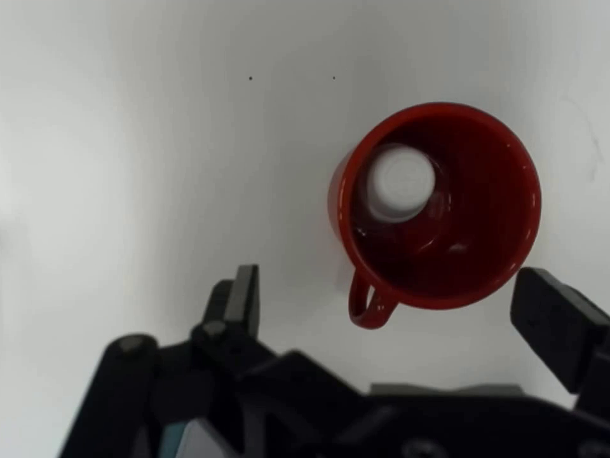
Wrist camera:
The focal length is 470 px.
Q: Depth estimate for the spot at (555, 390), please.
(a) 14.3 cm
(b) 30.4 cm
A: (b) 30.4 cm
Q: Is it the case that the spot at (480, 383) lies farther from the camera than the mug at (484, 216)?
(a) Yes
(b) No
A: (a) Yes
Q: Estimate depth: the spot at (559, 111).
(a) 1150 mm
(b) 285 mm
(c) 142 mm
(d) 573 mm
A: (b) 285 mm
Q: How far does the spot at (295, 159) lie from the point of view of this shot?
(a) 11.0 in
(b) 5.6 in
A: (a) 11.0 in
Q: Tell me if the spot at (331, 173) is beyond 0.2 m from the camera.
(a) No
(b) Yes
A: (b) Yes
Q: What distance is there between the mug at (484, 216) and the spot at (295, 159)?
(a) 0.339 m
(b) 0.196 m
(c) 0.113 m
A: (c) 0.113 m
